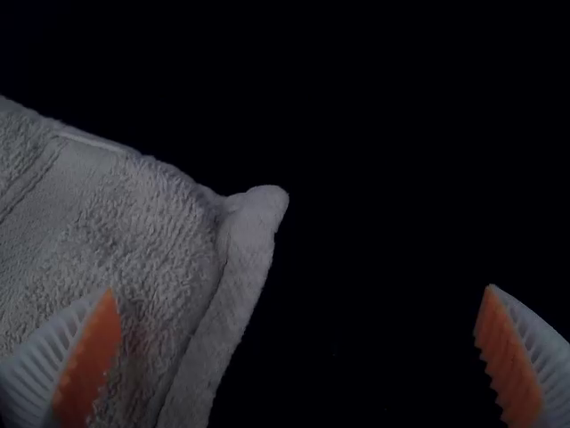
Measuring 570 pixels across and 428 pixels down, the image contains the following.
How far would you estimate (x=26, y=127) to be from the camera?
0.142 metres

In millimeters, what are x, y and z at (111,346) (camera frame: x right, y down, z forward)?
(-37, 25, 93)

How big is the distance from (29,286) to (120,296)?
2.7 cm

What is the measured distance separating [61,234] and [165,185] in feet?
0.115

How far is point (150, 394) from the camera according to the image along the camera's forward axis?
0.111 meters

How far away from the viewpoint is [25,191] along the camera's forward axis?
0.424 ft

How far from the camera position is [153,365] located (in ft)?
0.373

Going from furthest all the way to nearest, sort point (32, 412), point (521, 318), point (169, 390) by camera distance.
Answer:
point (169, 390)
point (521, 318)
point (32, 412)

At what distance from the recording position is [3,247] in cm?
11.6

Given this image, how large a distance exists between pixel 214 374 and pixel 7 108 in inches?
4.67

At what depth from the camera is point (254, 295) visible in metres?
0.134

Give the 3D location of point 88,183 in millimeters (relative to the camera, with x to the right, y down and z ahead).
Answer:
(-61, -12, 138)

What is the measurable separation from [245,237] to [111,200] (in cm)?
4.1

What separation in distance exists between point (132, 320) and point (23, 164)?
0.064m

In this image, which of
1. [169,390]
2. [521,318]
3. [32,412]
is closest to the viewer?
[32,412]

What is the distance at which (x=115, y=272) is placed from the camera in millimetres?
121

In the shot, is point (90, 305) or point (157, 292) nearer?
point (90, 305)

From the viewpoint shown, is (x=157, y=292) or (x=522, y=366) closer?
(x=522, y=366)

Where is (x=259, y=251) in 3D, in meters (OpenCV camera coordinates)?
(-0.009, 0.008, 0.138)

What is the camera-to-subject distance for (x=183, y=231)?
13.3cm

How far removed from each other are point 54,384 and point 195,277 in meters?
0.060

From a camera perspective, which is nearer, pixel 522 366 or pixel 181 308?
pixel 522 366

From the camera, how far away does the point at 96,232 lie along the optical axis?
0.420ft
